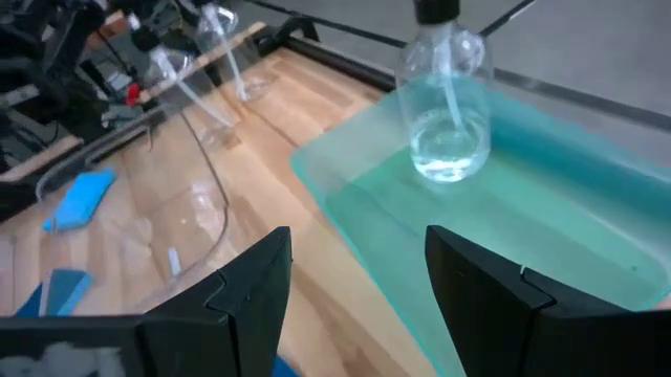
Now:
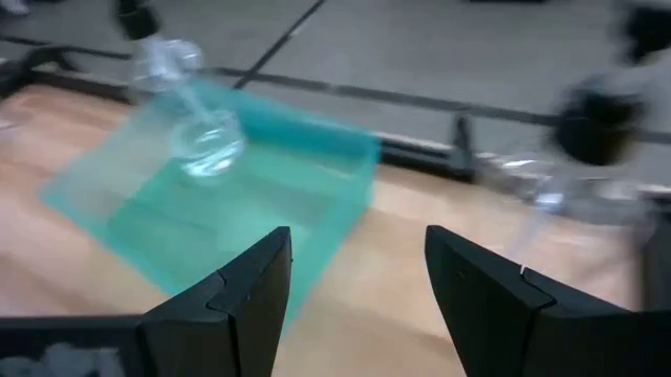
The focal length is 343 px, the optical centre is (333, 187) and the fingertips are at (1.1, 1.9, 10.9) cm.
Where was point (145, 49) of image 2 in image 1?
[431, 37]
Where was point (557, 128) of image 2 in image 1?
out of view
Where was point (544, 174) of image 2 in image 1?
out of view
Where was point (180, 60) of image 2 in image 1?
[461, 54]
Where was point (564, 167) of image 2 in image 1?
out of view
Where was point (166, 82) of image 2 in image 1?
[438, 76]
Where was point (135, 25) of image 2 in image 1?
[433, 8]
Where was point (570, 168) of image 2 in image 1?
out of view
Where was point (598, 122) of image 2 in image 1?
out of view
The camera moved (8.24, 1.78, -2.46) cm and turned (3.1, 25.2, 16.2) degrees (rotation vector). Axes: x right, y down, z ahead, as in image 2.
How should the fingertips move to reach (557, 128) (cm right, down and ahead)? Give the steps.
In image 1: out of view, so can't triangulate
Depth by eye ≈ 13.6 cm
Right of the camera = (x - centre x) * depth / focal length = (557 - 333) * 13.6 / 343 = 8.9 cm
Down from the camera = (y - centre y) * depth / focal length = (128 - 187) * 13.6 / 343 = -2.3 cm
Offset = (right, down, depth) - fingertips = (8.9, -2.3, 13.6) - (1.1, 1.9, 10.9) = (7.8, -4.2, 2.7) cm
Is that point where the fingertips would close? no
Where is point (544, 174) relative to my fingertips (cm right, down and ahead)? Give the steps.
In image 1: out of view, so can't triangulate
Depth by eye ≈ 15.1 cm
Right of the camera = (x - centre x) * depth / focal length = (544 - 333) * 15.1 / 343 = 9.3 cm
Down from the camera = (y - centre y) * depth / focal length = (174 - 187) * 15.1 / 343 = -0.6 cm
Offset = (right, down, depth) - fingertips = (9.3, -0.6, 15.1) - (1.1, 1.9, 10.9) = (8.2, -2.5, 4.2) cm
Is that point where the fingertips would close? no
